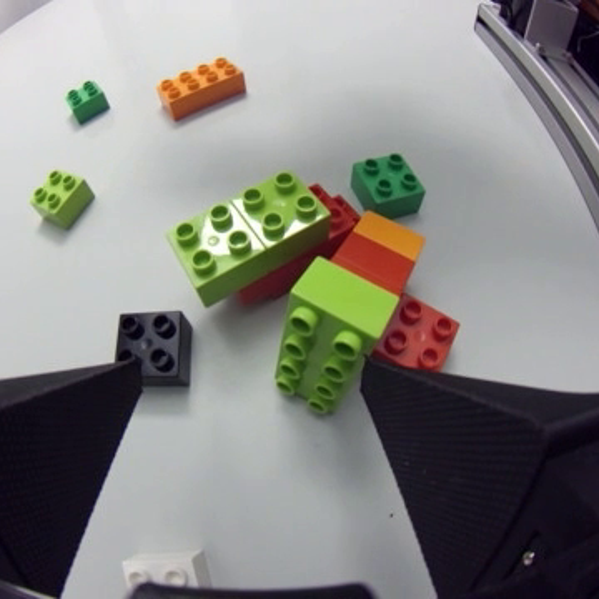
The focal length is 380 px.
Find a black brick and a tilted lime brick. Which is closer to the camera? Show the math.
Black brick: at (155, 346), depth ≈ 15.9 cm
Tilted lime brick: at (326, 333), depth ≈ 11.9 cm
Compare the depths: 11.9 < 15.9
Closer: tilted lime brick
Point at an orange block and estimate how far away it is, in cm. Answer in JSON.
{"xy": [381, 250], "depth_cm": 15.4}
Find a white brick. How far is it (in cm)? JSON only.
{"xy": [168, 571], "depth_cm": 11.1}
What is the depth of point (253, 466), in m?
0.149
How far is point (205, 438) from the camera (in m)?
0.157
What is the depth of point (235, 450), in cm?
15.4
